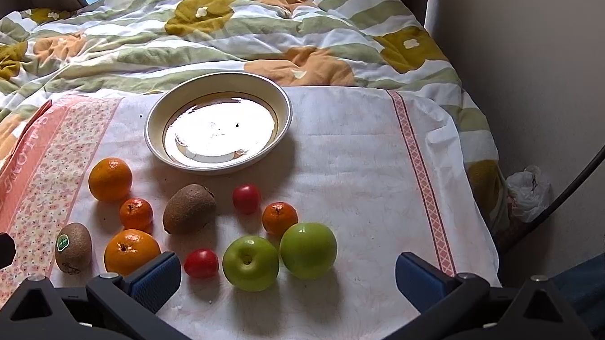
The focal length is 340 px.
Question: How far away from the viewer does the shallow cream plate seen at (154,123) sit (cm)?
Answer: approximately 44.4 cm

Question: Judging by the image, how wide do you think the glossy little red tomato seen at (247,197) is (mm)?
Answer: approximately 32 mm

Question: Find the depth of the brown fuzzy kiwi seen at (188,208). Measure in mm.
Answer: approximately 337 mm

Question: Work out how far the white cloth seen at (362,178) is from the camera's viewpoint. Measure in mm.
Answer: approximately 409 mm

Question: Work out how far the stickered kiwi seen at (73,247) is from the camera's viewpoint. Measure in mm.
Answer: approximately 308 mm

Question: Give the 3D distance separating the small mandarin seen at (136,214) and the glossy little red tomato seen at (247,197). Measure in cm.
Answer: approximately 12.6 cm

